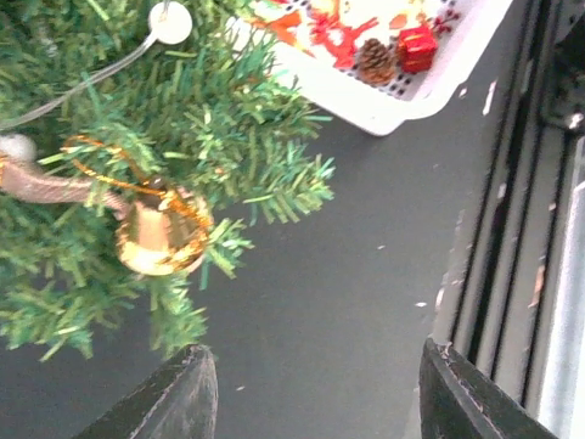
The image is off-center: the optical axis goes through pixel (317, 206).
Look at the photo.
**Question:** Give me the signed offset of the pine cone from the camera along each of the axes x right, y up, z backward, in centimeters.
**Answer:** 6.2, 15.4, -50.2

**Question:** Give three numbers, x, y, z, in centimeters: the position of the gold bell relative to the camera, with axes x right, y up, z backward.
**Answer:** -5.8, -1.0, -17.9

